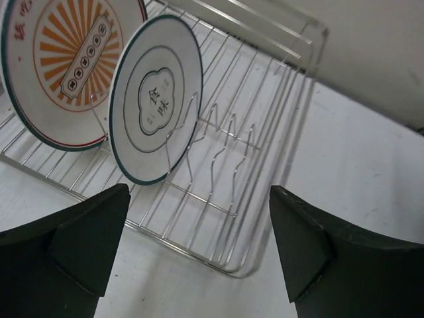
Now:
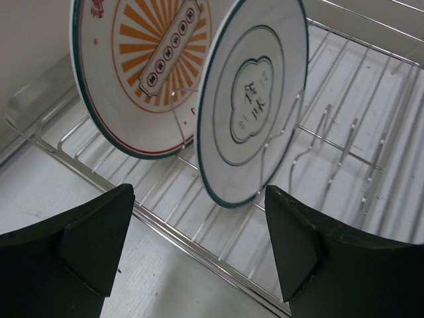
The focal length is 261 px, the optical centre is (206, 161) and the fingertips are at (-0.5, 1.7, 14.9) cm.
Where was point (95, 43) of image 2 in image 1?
[19, 60]
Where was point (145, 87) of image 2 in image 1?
[66, 91]
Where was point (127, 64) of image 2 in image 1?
[48, 74]
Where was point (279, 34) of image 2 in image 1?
[176, 52]
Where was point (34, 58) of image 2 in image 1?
out of view
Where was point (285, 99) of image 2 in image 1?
[186, 98]
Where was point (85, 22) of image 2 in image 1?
[10, 44]
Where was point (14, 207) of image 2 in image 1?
out of view
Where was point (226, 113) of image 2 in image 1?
[134, 112]
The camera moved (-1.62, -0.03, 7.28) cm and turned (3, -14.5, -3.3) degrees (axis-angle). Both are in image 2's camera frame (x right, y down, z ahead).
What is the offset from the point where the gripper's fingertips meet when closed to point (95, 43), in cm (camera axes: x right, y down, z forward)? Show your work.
Same point in image 1: (19, 60)
Lens distortion: small
Without the rotation = (19, 60) rotated by (-3, 14.5, 3.3) degrees = (112, 80)
Disparity in y = 80 − 43 = 37 px
Pixels from centre = 80 − 161 = -81 px
Depth = (focal length × move down − pixels from centre × move ahead) / disparity = (261 × (-0.03) − (-81) × 7.28) / 37 = (-7.83 − (-589.68)) / 37 = 581.85 / 37 = 15.7 cm
Right of the camera ≈ -6.8 cm
Down from the camera ≈ -7.2 cm
Offset = (right, down, depth) − fingertips = (-6.8, -7.2, 15.7) − (-0.5, 1.7, 14.9) = (-6.3, -8.9, 0.8) cm
Would closing now pinch that exact spot? no
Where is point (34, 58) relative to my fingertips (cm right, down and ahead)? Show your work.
Same point in image 1: out of view, so can't triangulate
Estimated depth ≈ 29.0 cm
Right of the camera ≈ -19.4 cm
Down from the camera ≈ -11.6 cm
Offset = (right, down, depth) − fingertips = (-19.4, -11.6, 29.0) − (-0.5, 1.7, 14.9) = (-18.9, -13.3, 14.1) cm
Would closing now pinch that exact spot? no
